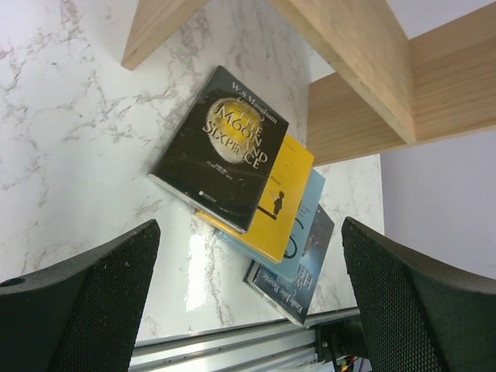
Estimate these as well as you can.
If the photo is rotated 180 degrees, on which side of the black book at column 215, row 163 does the dark blue book at column 290, row 297 appear, right or left? -> left
Tap the dark blue book at column 290, row 297 on its right side, camera view. Does the dark blue book at column 290, row 297 end up closer or farther, relative to the black book at column 215, row 163? -> closer
